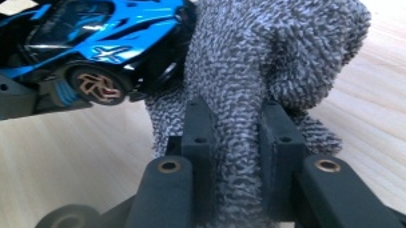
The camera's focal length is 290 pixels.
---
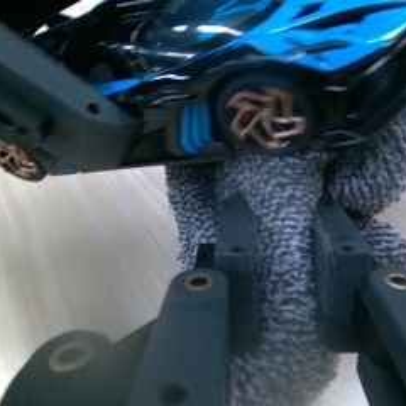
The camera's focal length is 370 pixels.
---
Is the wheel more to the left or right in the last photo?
right

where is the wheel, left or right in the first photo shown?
left

